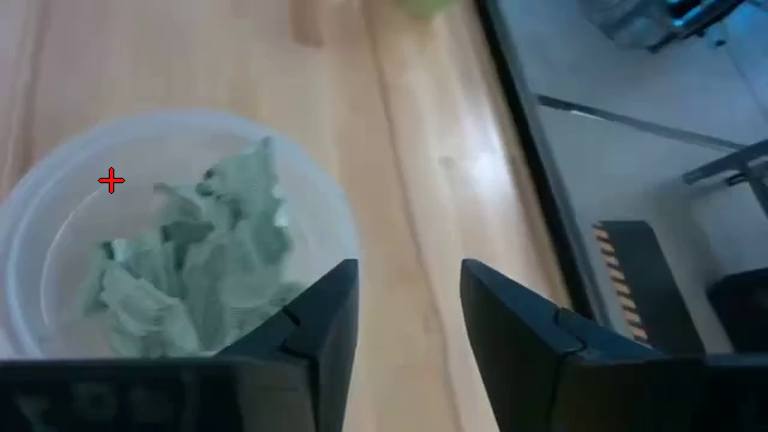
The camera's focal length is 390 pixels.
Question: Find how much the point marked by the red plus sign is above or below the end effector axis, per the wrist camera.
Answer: The TCP, moving up or down in the tool frame to center on the point marked by the red plus sign, needs to go 2cm up.

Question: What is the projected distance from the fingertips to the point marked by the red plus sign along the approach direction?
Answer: Looking down the gripper's axis, the fingertips are behind the point marked by the red plus sign by 3cm.

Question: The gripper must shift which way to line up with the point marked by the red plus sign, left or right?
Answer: Relative to the end effector, the point marked by the red plus sign falls on the left.

